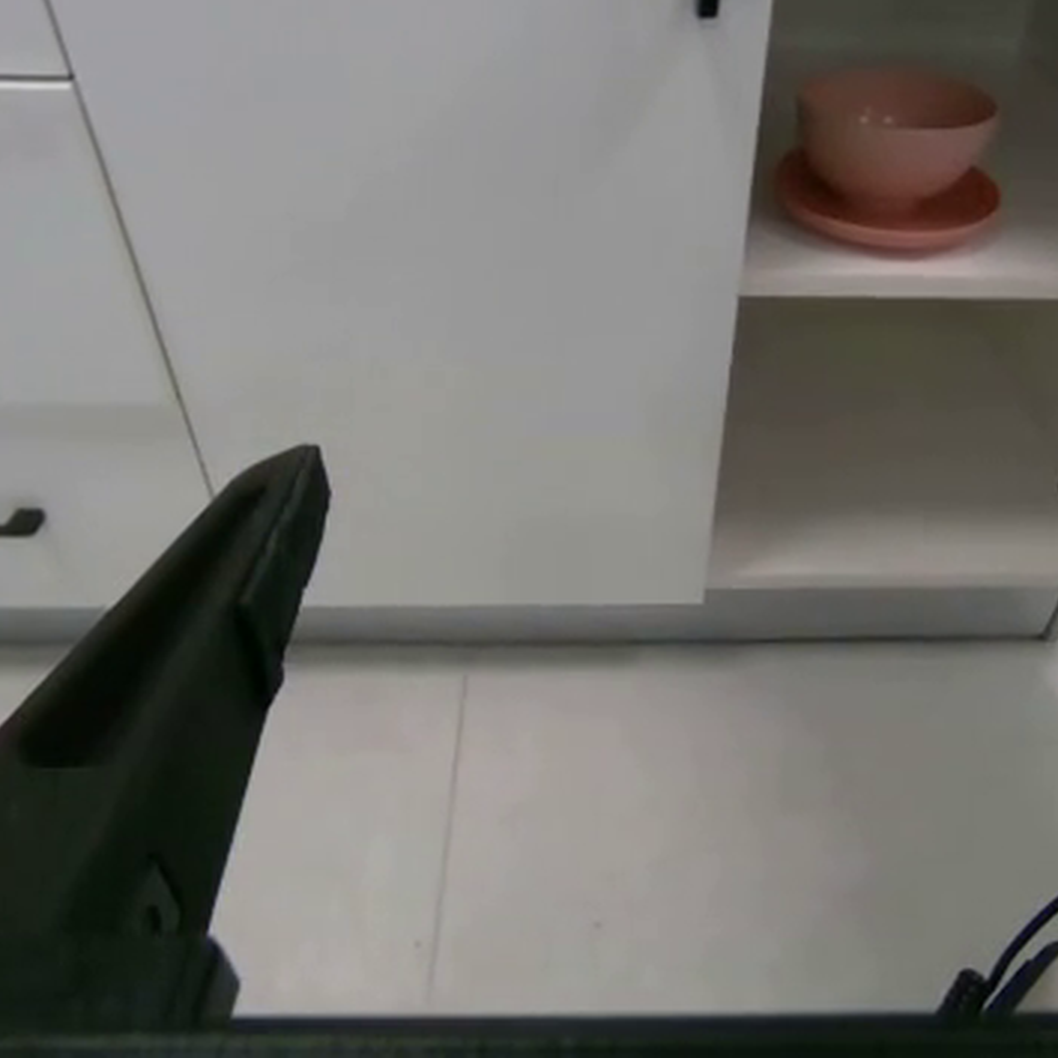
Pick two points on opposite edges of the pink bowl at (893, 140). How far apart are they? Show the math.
True size: about 13.1 cm
Edge pixels: (802, 140), (990, 140)
Size in the image = 990 - 802 = 188 px
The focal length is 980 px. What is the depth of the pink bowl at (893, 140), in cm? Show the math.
Distance = focal length * true size / size in the image = 980 * 13.1 / 188 = 68.3 cm
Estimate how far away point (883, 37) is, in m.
1.027
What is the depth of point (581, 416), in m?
0.712
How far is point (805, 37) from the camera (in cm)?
102.2
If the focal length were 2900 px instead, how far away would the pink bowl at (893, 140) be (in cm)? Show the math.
Distance = focal length * true size / size in the image = 2900 * 13.1 / 188 = 202.1 cm
